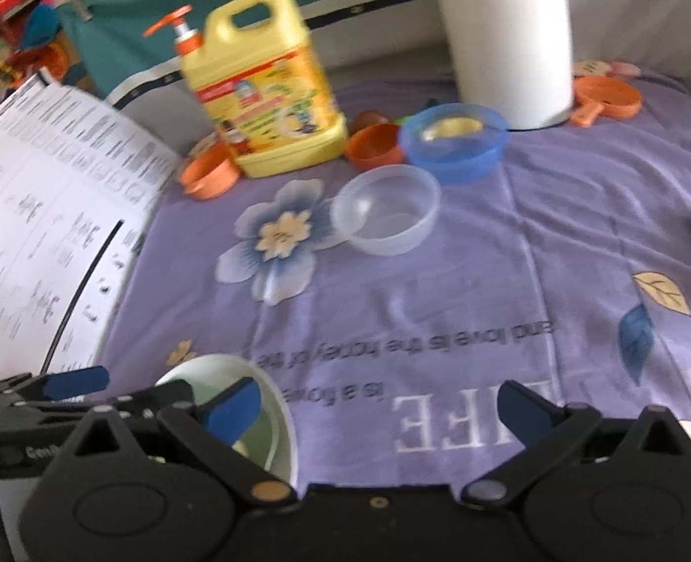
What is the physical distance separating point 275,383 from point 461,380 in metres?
0.141

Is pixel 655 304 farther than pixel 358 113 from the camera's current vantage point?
No

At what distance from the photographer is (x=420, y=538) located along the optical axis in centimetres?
4.3

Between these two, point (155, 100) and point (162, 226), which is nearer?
point (162, 226)

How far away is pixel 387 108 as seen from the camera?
18.19 inches

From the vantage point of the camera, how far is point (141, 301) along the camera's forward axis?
0.421 m

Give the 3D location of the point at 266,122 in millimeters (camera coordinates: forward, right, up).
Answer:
(395, -95, 184)

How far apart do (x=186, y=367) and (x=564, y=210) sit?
361 millimetres

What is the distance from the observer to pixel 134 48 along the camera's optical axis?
1.661ft

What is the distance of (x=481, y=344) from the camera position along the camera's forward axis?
24.0 centimetres

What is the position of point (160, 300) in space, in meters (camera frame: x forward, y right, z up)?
(0.406, -0.225, -0.021)

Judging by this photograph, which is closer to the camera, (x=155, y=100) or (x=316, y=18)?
(x=316, y=18)

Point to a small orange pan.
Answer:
(606, 98)

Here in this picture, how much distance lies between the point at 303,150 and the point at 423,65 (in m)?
0.231

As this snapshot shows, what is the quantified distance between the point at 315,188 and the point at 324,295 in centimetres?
15.6

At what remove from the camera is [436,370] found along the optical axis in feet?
0.791

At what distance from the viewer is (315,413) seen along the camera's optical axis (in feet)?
0.831

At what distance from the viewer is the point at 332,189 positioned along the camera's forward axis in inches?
15.84
